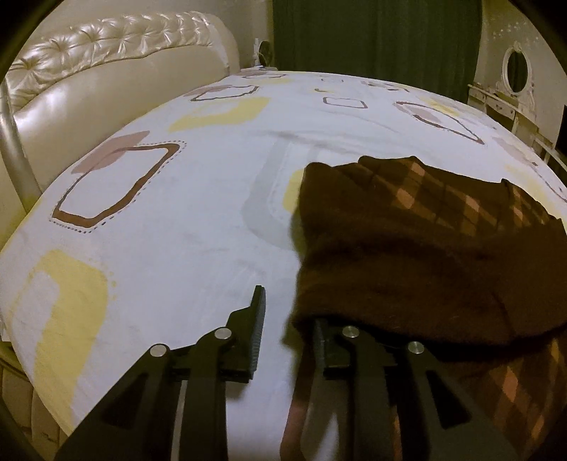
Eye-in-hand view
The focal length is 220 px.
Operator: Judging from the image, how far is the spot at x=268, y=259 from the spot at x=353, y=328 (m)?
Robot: 0.077 meters
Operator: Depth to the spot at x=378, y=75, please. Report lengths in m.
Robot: 1.897 meters
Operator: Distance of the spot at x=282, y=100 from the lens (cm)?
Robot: 45.4 centimeters
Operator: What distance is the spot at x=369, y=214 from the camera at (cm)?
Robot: 13.2 centimeters
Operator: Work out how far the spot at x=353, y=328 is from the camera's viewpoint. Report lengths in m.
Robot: 0.079 meters
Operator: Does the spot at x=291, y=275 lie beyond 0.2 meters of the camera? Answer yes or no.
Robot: No
